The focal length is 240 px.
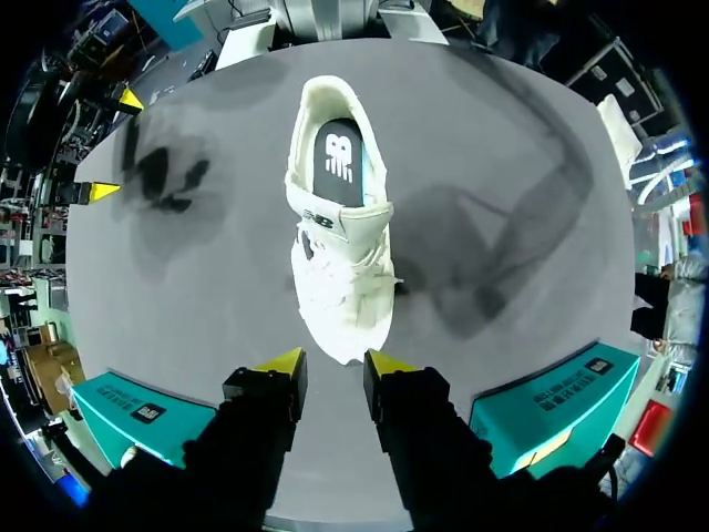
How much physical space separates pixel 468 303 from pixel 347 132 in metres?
0.25

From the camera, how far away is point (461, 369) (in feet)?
0.89

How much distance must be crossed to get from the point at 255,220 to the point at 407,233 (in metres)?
0.19

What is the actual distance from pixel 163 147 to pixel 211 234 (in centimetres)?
22.5

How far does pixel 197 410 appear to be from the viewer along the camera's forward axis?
0.27 metres

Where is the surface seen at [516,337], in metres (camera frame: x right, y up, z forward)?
(0.251, -0.107, 0.267)

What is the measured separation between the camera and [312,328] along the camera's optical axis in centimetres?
23.5

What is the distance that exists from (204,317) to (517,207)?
0.48 meters

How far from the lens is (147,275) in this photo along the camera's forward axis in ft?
0.95

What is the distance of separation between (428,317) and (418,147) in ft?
0.72

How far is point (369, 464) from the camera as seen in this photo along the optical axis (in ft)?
0.90

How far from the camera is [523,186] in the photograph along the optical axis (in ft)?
0.87

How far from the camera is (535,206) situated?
10.42 inches

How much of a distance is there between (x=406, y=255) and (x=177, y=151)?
401mm

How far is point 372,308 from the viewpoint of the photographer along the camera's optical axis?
221mm

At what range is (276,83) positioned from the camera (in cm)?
28.0

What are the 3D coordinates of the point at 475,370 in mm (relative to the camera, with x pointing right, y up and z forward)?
(181, -148, 269)

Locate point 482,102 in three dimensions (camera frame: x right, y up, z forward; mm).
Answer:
(222, 266, 266)
